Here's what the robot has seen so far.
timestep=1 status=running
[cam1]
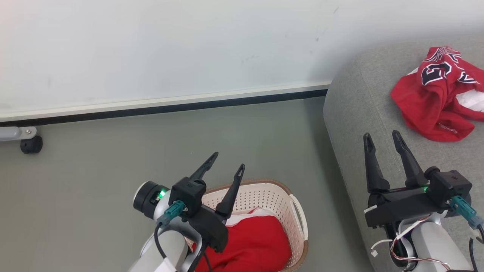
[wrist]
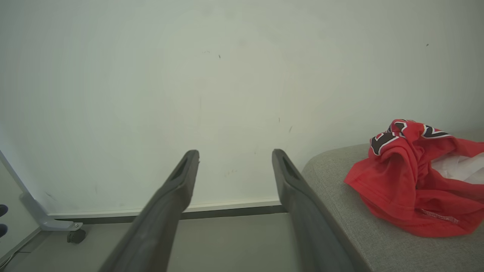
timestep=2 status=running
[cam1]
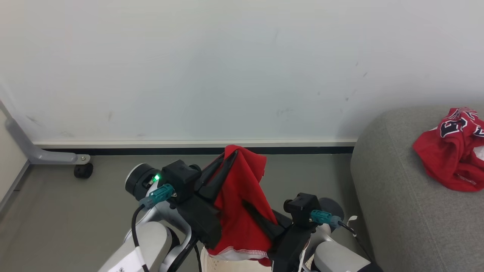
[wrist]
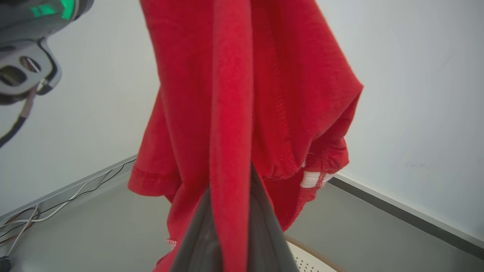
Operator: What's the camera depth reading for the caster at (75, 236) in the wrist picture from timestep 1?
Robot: Close to 70.5 cm.
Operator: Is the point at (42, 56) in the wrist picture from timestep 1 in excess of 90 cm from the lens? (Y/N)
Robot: N
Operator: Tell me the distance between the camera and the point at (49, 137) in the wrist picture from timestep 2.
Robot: Close to 60.6 cm.
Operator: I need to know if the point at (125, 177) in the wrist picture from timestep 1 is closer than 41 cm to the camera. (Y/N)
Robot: N
